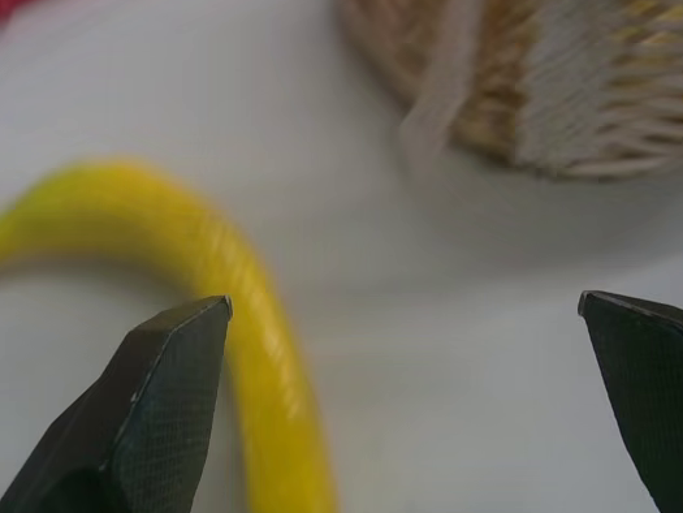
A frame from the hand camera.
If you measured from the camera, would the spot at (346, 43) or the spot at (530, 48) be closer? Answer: spot at (530, 48)
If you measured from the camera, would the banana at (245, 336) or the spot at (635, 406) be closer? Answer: spot at (635, 406)
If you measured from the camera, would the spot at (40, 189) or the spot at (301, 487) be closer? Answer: spot at (301, 487)
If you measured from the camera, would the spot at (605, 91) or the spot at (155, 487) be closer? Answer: spot at (155, 487)
